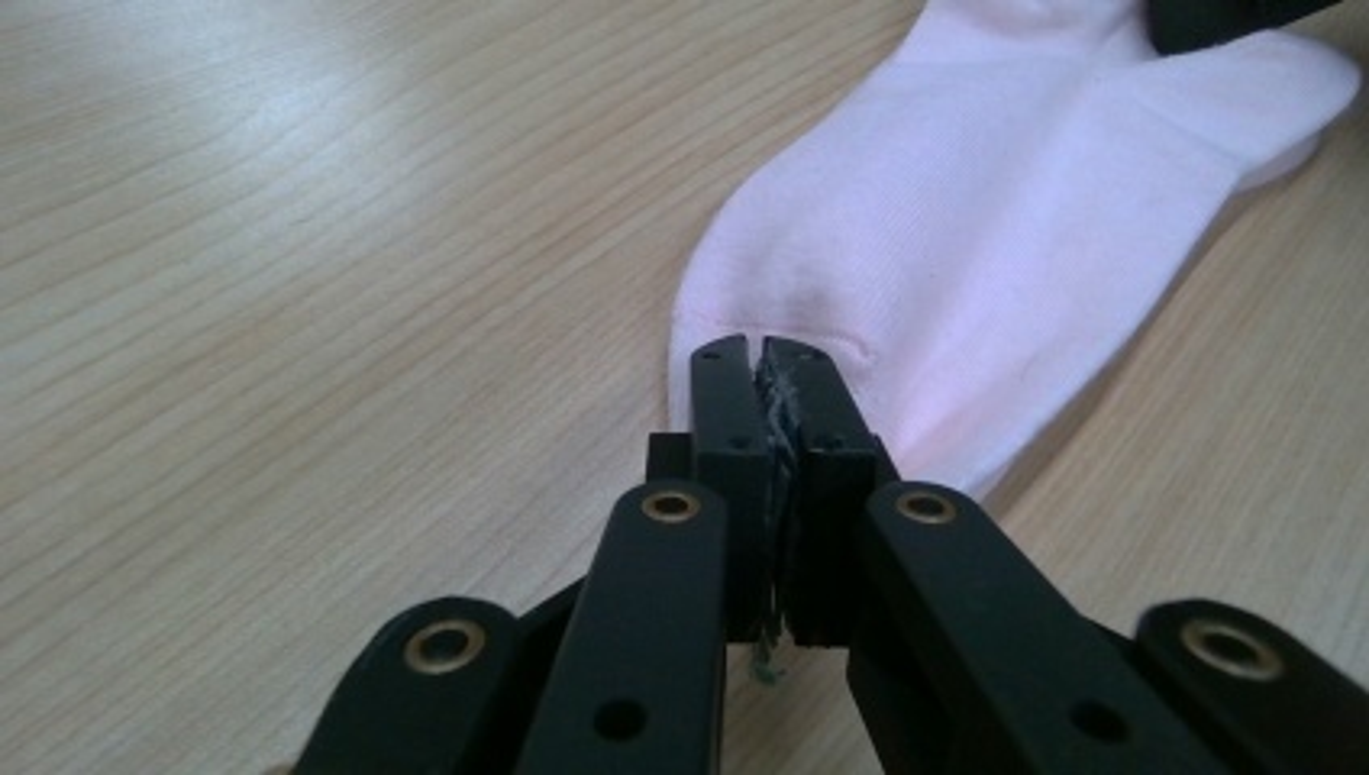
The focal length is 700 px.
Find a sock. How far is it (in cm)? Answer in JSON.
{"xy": [957, 240], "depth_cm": 12.3}
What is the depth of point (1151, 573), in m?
0.110
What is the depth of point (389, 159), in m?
0.143
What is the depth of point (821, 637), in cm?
7.9
